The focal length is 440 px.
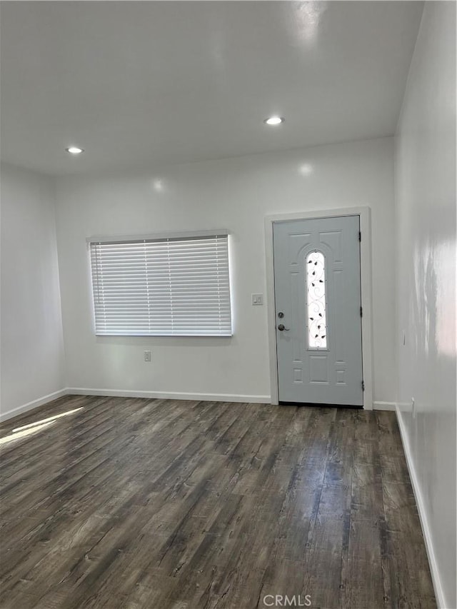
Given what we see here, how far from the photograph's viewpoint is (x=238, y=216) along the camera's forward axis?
471 centimetres

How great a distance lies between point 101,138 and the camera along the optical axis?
3.87 metres

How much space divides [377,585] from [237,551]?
69 centimetres

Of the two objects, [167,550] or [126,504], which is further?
[126,504]

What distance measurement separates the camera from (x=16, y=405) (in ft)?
15.6

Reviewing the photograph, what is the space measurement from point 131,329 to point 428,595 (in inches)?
158

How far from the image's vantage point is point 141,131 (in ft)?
12.2

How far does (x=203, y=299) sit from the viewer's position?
16.1 feet

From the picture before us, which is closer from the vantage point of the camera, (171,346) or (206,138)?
(206,138)

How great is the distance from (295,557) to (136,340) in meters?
3.45

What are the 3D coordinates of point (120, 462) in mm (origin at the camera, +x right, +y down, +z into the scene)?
(-853, 1244, 3432)

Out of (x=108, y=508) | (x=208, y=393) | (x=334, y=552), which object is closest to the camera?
(x=334, y=552)

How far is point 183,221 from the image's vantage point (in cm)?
491

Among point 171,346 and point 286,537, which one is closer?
point 286,537

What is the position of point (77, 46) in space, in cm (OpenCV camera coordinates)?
(-82, -139, 236)

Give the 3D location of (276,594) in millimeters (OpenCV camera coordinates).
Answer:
(216, 1297, 1947)

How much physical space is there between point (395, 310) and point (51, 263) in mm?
3981

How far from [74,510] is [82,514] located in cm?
8

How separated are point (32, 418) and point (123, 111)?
10.7ft

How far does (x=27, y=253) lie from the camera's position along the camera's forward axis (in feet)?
16.2

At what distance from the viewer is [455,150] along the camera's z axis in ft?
4.75

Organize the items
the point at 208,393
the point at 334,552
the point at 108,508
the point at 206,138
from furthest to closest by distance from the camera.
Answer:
1. the point at 208,393
2. the point at 206,138
3. the point at 108,508
4. the point at 334,552

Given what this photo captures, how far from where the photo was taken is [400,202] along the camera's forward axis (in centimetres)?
355
